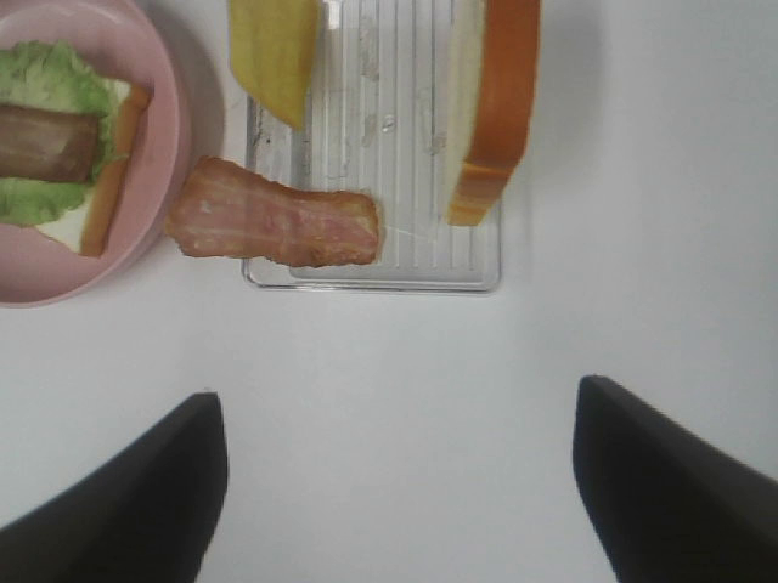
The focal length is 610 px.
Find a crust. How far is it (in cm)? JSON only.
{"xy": [512, 29], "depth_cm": 21.4}
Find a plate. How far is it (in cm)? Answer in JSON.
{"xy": [112, 33], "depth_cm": 37.2}
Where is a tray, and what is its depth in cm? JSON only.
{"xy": [371, 139], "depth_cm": 35.1}
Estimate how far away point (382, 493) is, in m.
0.34
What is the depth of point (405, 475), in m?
0.34
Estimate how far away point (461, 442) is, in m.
0.33
